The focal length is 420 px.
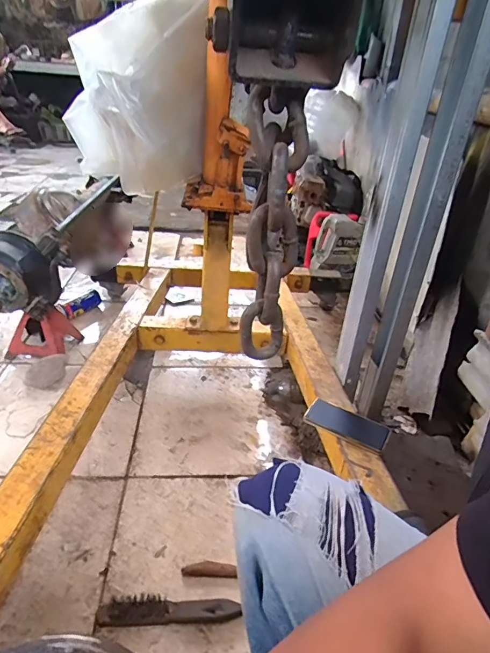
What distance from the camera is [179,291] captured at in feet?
5.330

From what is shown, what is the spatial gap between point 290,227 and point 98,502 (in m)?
0.797

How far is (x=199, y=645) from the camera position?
659 mm

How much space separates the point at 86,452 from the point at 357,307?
0.693 meters

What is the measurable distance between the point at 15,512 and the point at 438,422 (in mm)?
937

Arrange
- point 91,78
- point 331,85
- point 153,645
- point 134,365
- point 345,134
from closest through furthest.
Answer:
1. point 331,85
2. point 153,645
3. point 91,78
4. point 134,365
5. point 345,134

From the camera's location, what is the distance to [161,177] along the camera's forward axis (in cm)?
92.0

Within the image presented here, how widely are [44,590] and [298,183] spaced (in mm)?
1635

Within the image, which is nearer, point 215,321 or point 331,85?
point 331,85

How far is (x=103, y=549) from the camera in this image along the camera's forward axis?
78.6 cm

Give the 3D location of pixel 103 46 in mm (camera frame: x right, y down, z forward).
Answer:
(-273, -543, 820)

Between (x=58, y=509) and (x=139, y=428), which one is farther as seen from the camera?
(x=139, y=428)

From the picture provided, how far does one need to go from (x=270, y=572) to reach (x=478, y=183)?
44.21 inches

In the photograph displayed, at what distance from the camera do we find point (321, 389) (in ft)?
3.154

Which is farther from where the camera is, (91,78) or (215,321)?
(215,321)

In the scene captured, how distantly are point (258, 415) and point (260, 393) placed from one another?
0.099 metres

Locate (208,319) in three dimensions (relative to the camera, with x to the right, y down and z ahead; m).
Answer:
(-0.100, -0.018, 1.146)

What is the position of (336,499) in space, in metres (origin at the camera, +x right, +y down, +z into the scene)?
(0.092, 0.174, 0.426)

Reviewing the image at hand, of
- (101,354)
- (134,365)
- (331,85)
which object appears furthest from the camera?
(134,365)

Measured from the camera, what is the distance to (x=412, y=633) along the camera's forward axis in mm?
249

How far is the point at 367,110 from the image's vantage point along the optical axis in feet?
5.691

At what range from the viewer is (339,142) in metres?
1.950

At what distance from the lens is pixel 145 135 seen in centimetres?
80.0
